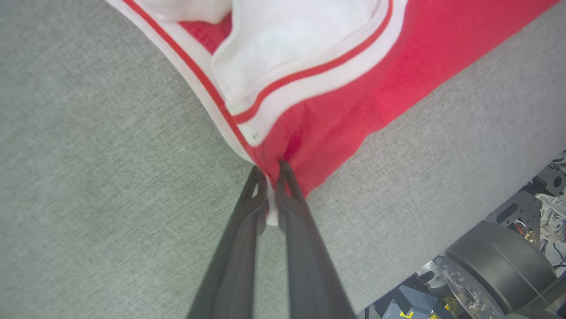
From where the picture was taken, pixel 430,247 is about 16.3 centimeters away.
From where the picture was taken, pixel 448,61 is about 12.5 centimeters away.
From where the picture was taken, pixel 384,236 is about 15.3 centimeters away.
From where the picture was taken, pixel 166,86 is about 10.9 centimeters away.
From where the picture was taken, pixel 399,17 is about 10.8 centimeters away.
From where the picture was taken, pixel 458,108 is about 13.6 centimeters away.
